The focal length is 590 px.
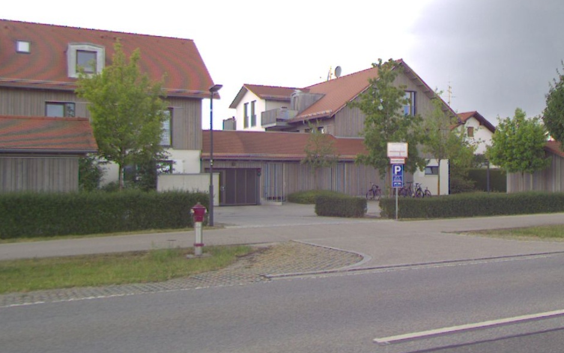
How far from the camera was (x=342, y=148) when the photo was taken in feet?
130

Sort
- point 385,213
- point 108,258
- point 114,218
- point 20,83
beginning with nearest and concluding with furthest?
point 108,258 → point 114,218 → point 385,213 → point 20,83

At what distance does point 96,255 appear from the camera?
13.0 meters

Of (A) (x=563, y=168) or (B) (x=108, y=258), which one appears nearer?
(B) (x=108, y=258)

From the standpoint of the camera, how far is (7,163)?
59.5 feet

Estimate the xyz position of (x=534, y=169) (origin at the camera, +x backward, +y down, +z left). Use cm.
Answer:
(-3026, -34, -1348)

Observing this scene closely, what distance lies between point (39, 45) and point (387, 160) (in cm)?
2193

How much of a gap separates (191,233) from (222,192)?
19.9 meters

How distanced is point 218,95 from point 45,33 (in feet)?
34.6

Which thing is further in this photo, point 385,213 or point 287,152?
point 287,152

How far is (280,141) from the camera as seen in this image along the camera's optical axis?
128 ft

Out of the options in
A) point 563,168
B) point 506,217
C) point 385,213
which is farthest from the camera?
point 563,168

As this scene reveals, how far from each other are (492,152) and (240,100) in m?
31.3

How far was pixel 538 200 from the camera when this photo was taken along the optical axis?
24501 mm

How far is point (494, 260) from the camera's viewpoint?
32.5ft

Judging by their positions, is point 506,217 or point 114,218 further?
point 506,217

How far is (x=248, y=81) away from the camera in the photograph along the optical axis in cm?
5475

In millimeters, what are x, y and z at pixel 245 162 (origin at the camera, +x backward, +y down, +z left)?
(-36262, -840, 2104)

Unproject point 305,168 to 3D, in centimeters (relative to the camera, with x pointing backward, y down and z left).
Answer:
(-3773, -52, -157)

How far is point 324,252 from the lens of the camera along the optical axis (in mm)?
11576

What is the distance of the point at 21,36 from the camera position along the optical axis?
3425 centimetres

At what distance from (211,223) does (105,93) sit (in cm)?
594

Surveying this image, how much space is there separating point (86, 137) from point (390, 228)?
32.6 feet
